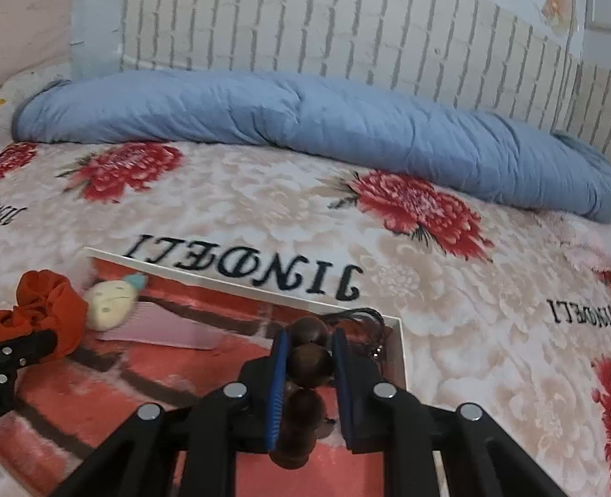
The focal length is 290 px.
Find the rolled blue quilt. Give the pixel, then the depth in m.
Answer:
[307, 118], 0.547 m

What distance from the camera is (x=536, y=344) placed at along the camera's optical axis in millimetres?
258

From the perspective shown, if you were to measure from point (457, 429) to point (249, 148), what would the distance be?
23.95 inches

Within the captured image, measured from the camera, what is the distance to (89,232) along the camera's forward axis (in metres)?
0.311

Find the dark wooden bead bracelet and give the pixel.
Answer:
[304, 393]

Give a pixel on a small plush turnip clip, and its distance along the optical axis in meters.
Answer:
(110,303), 0.195 meters

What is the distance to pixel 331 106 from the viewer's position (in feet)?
1.848

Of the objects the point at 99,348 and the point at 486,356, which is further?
the point at 486,356

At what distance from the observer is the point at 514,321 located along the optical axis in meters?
0.284

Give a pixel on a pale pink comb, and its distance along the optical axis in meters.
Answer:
(158, 330), 0.210 meters

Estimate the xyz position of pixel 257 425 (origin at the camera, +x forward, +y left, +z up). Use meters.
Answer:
(0.063, 0.012, -0.045)

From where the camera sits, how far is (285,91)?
0.578 m

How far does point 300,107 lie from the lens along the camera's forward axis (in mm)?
556

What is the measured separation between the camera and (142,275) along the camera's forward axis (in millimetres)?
241

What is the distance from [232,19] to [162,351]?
102.6 centimetres

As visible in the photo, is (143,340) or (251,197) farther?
(251,197)

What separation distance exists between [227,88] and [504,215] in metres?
0.692

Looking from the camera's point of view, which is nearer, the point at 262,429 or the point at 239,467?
the point at 262,429

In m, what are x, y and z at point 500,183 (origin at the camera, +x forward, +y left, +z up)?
(0.532, -0.443, 0.153)

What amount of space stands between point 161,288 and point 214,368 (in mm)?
97

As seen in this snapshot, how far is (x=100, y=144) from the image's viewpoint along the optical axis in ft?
1.859
